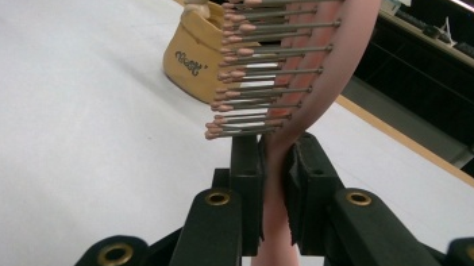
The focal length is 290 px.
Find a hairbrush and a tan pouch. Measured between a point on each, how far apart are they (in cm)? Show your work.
Hairbrush: pixel (304, 23), depth: about 7.8 cm
Tan pouch: pixel (192, 57), depth: about 27.5 cm
Offset across the image: about 8.4 cm
Depth offset = 27.5 - 7.8 = 19.7 cm
Distance = sqrt(offset across the image^2 + depth offset^2) = sqrt(8.4^2 + 19.7^2) = 21.4 cm
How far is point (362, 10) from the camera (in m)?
0.07
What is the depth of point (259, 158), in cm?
8.8
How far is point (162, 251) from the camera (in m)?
0.06
